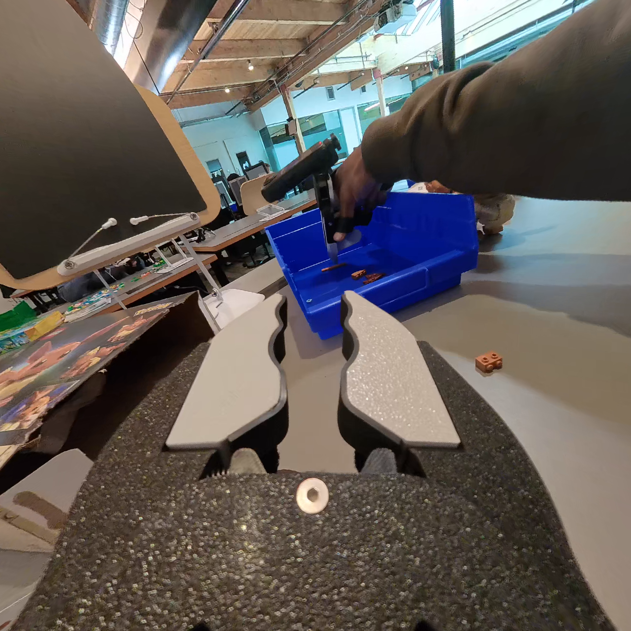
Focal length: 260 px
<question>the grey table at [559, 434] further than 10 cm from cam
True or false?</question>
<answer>true</answer>
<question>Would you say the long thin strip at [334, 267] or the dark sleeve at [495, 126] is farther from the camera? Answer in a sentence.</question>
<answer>In terms of distance to the camera, between the long thin strip at [334, 267] and the dark sleeve at [495, 126] the larger belongs to the long thin strip.</answer>
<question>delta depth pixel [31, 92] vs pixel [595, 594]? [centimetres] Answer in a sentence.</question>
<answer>The camera's distance to pixel [31, 92] is greater than its distance to pixel [595, 594] by 25.7 cm.</answer>
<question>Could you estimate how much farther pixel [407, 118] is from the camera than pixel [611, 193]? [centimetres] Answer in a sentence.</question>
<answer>With pixel [611, 193] set to zero depth, pixel [407, 118] sits at 6.8 cm.</answer>
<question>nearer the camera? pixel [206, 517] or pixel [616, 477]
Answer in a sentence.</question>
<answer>Weighing pixel [206, 517] against pixel [616, 477] for camera distance, the nearer is pixel [206, 517].</answer>
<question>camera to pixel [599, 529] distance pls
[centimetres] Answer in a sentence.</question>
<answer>The distance from the camera to pixel [599, 529] comes out to 12.3 cm.</answer>
